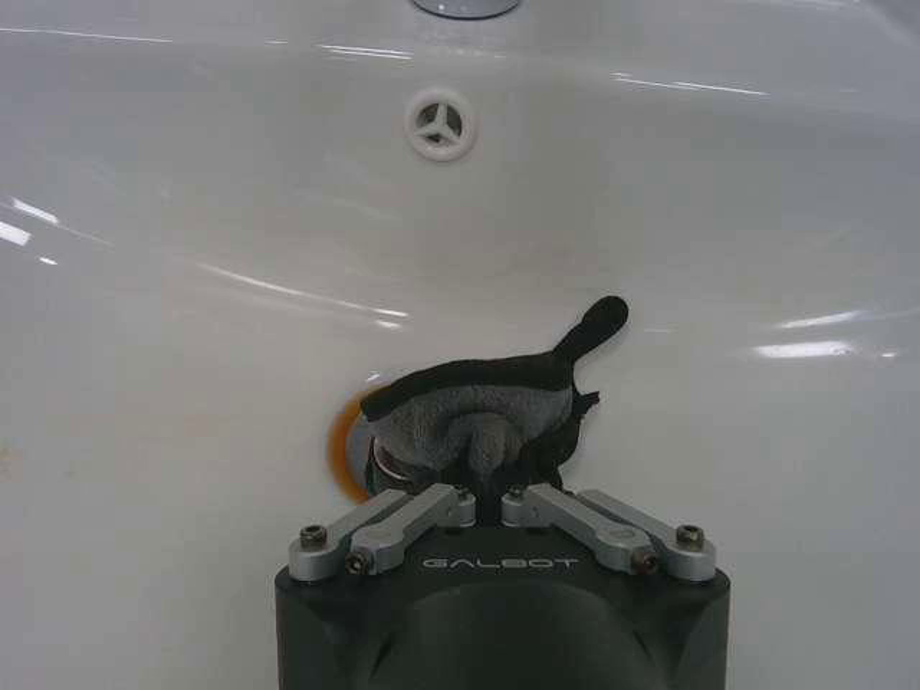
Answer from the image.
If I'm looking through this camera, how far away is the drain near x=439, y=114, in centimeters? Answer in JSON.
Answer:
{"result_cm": 22.1}
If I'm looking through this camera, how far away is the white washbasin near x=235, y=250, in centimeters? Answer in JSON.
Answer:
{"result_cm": 26.6}
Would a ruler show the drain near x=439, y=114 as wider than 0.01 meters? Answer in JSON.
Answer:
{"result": true}
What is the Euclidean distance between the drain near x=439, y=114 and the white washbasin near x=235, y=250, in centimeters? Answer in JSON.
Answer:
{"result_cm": 11.7}
